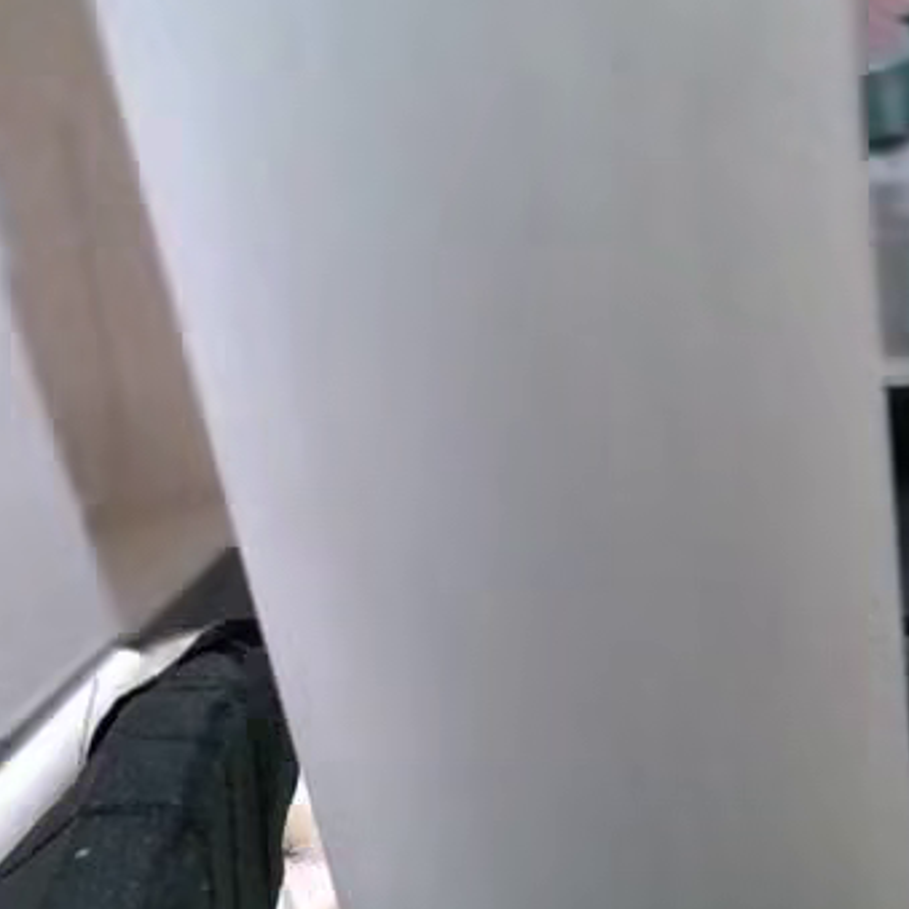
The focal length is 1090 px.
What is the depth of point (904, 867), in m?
0.064
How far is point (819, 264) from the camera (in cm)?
5.7
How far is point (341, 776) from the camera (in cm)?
6.5
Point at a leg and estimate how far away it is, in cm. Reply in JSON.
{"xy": [521, 443], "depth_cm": 5.5}
